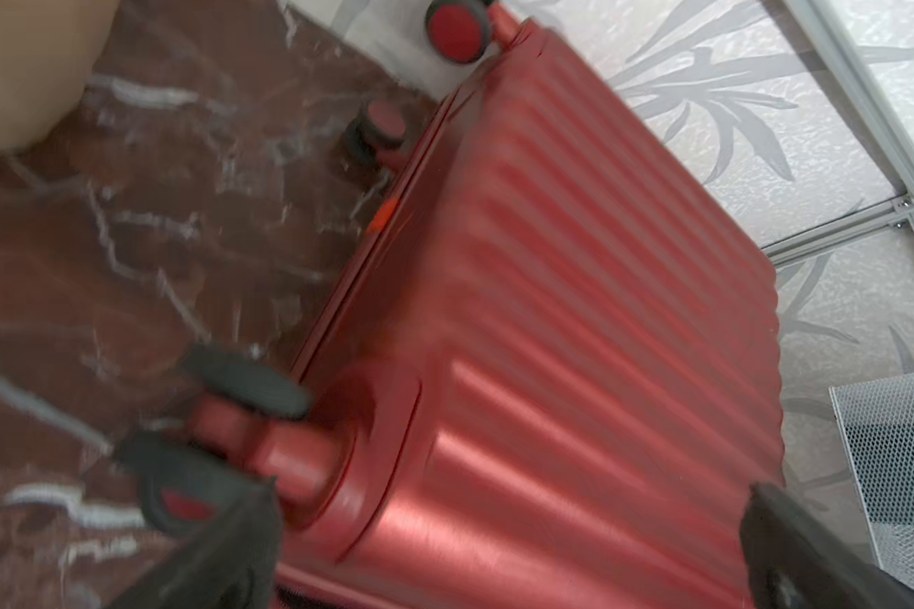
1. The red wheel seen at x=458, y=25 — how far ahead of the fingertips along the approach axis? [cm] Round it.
33
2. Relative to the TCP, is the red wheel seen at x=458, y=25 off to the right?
Nope.
